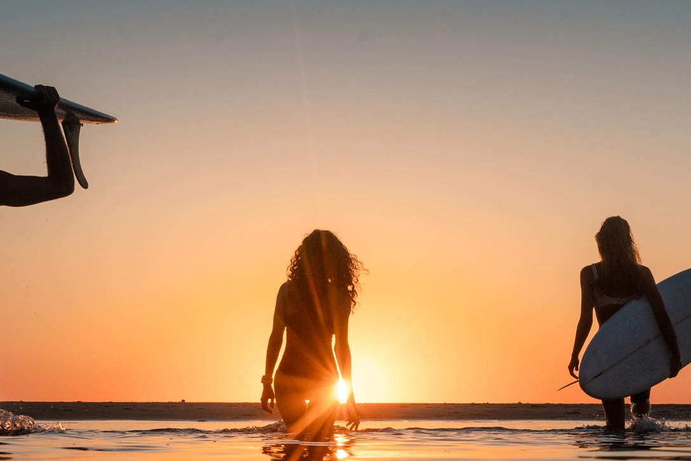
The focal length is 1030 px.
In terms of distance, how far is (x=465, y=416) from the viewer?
35878 millimetres

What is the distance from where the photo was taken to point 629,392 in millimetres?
9545

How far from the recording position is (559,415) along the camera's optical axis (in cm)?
3536

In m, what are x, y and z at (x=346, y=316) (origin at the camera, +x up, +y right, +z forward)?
(-0.72, 0.01, 8.61)

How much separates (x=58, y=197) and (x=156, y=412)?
38.5 meters

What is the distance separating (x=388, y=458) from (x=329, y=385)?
2.89m

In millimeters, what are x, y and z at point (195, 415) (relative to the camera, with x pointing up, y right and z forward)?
(-6420, -5207, 35229)

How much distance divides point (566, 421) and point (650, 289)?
7.15 meters

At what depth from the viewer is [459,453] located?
659 cm

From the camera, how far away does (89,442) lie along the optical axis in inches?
277

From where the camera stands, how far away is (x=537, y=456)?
6.08 metres

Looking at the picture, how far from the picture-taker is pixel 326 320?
8551mm

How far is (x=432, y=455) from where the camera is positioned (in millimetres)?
6258

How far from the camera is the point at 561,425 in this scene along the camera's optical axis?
12.4m

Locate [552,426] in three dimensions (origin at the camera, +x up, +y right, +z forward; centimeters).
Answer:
(-232, 244, 1223)

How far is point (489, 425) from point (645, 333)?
425 cm
